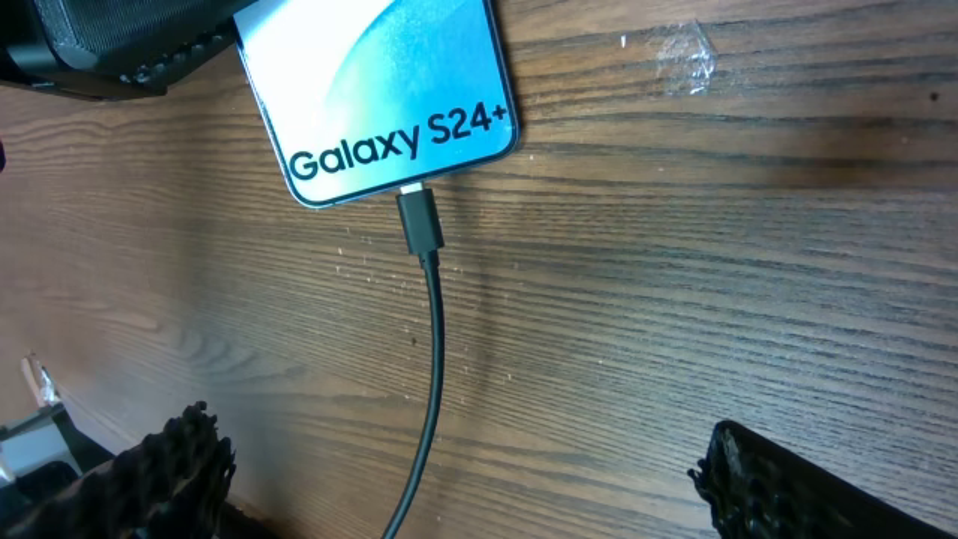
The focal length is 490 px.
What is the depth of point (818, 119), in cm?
11.6
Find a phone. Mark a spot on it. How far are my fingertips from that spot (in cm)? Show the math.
Where the fingertips would meet: at (473, 445), depth ≈ 9.5 cm
Phone: at (377, 74), depth ≈ 14.7 cm
Forward = object depth − fingertip depth = 14.7 − 9.5 = 5.2 cm
Right of the fingertips ≈ -2.9 cm
Down from the fingertips ≈ -9.3 cm
Total distance = √(forward² + right² + down²) = √(5.2² + (-2.9)² + (-9.3)²) = 11.0 cm
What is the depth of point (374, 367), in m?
0.250
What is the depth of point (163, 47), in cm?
12.6
